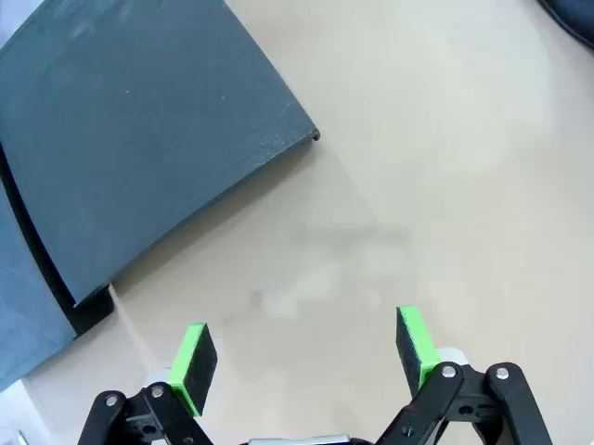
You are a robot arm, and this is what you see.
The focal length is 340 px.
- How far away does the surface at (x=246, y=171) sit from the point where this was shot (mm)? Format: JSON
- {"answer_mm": 195}
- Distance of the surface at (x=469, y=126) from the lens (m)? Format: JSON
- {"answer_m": 0.237}
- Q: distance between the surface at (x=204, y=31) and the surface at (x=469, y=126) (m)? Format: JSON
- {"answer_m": 0.208}
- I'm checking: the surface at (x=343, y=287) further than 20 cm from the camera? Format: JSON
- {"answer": true}
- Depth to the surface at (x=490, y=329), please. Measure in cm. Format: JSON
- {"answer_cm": 22.0}
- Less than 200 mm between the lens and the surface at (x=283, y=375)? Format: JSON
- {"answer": false}
